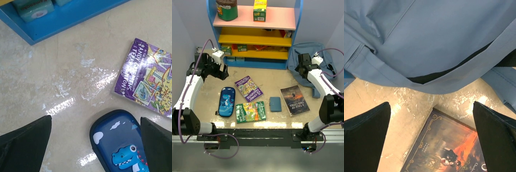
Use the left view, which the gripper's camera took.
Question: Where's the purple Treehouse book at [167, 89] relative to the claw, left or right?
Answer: For the purple Treehouse book at [167, 89], it's right.

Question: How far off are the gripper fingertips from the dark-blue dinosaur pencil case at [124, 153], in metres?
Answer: The gap is 0.173 metres.

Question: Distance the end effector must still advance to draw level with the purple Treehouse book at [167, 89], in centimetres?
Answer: 14.0 centimetres ahead.

